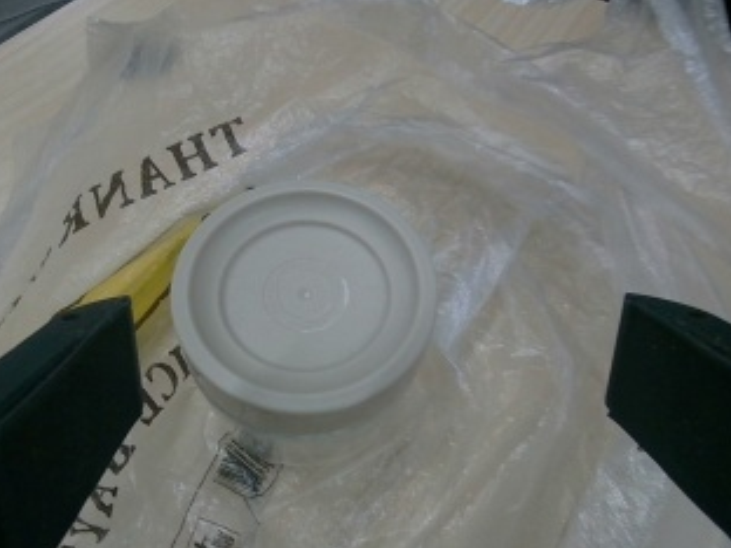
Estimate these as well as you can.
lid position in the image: <301, 303>
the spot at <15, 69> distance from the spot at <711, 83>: 378 mm.
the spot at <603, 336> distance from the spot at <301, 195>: 160 mm.
